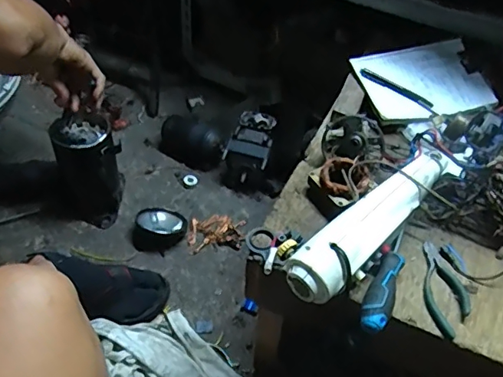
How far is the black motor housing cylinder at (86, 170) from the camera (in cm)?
102.6
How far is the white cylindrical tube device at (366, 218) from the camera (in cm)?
63.1
